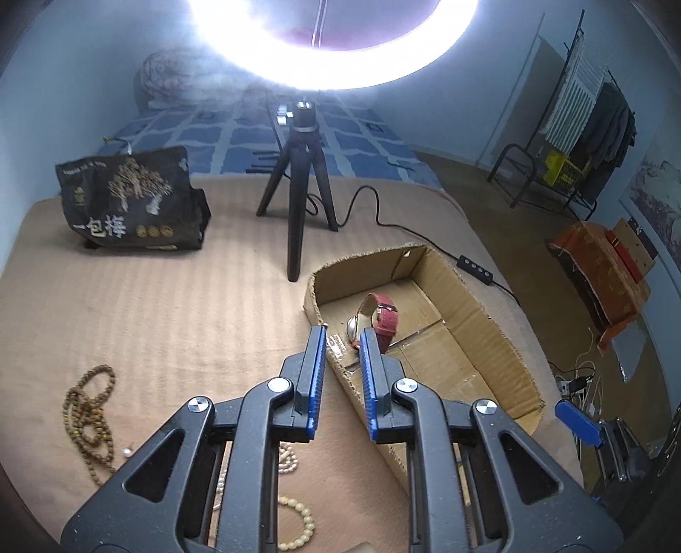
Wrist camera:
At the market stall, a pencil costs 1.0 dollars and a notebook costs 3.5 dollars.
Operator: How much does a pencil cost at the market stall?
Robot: 1.0 dollars
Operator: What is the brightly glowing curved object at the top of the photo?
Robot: It is a ring light.
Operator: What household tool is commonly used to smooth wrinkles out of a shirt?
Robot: A clothes iron
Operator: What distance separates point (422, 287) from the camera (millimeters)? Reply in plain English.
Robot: The range from the camera to point (422, 287) is 342 mm.
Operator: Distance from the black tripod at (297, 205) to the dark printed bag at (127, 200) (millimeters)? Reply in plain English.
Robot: The dark printed bag at (127, 200) and the black tripod at (297, 205) sit about 222 mm from each other.
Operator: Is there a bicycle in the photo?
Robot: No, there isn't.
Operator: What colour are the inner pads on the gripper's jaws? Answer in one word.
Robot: Blue
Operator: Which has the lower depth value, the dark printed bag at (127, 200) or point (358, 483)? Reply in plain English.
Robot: Between the dark printed bag at (127, 200) and point (358, 483), the one closer to the camera is point (358, 483).
